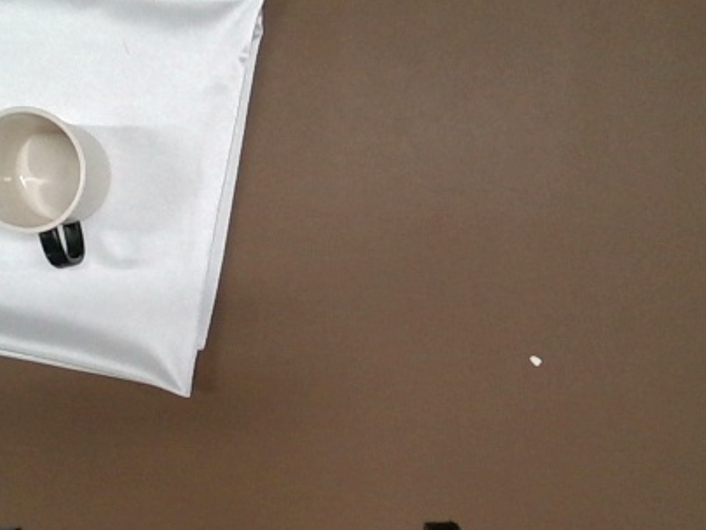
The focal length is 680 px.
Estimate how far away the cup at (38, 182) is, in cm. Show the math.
Actual span: about 10.1 cm
Edge pixels: (5, 226), (81, 128)
Span in the image = sqrt((81 - 5)^2 + (226 - 128)^2) = 124 px
Depth = focal length * actual span / span in the image = 680 * 10.1 / 124 = 55.4 cm
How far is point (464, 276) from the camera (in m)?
0.58
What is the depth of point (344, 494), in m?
0.61
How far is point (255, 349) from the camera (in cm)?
59.9
